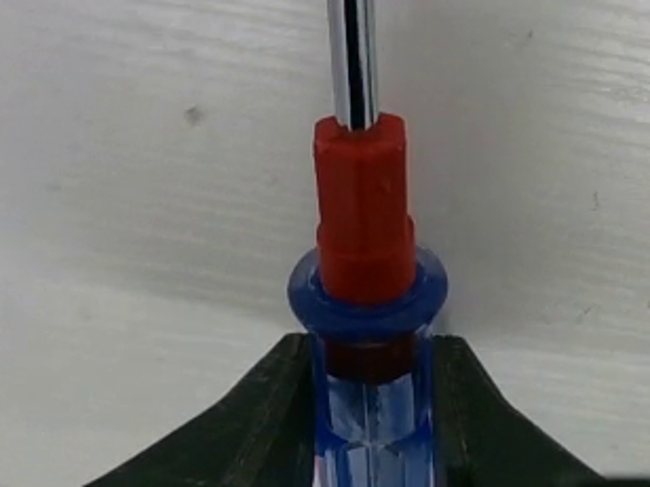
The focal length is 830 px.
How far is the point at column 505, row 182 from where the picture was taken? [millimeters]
The depth of the point at column 505, row 182 is 130 millimetres.

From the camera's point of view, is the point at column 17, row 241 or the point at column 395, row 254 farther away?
Between the point at column 17, row 241 and the point at column 395, row 254, the one that lies farther from the camera is the point at column 17, row 241.

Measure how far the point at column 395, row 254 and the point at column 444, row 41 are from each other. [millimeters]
The actual distance between the point at column 395, row 254 and the point at column 444, row 41 is close to 32 millimetres.

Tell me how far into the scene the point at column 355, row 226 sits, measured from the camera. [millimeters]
Seen from the camera, the point at column 355, row 226 lies at a depth of 117 millimetres.

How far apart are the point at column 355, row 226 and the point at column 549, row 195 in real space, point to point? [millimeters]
The point at column 355, row 226 and the point at column 549, row 195 are 35 millimetres apart.

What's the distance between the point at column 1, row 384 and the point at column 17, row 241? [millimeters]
Measured in 3D, the distance from the point at column 1, row 384 to the point at column 17, row 241 is 39 millimetres.

